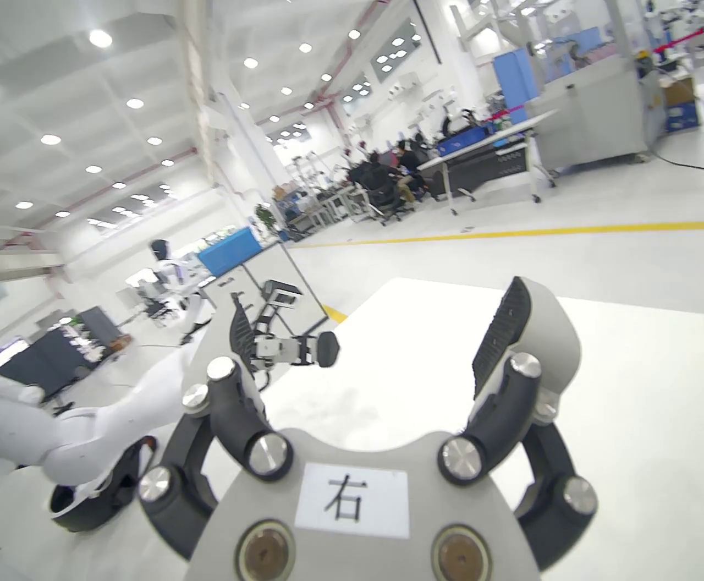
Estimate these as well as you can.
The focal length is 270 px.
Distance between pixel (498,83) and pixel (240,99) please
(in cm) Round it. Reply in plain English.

From pixel (498,83) to pixel (240,99) it is 555cm.

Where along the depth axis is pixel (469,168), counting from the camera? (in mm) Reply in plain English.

Pixel (469,168) sits 3123mm from the camera.

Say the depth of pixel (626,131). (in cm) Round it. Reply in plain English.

In camera coordinates, pixel (626,131) has a depth of 219cm.

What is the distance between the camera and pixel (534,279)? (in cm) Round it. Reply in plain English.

The depth of pixel (534,279) is 163cm.

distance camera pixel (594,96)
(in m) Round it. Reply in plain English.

Pixel (594,96) lies at roughly 2.24m from the camera.

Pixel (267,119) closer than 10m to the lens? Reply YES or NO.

YES.

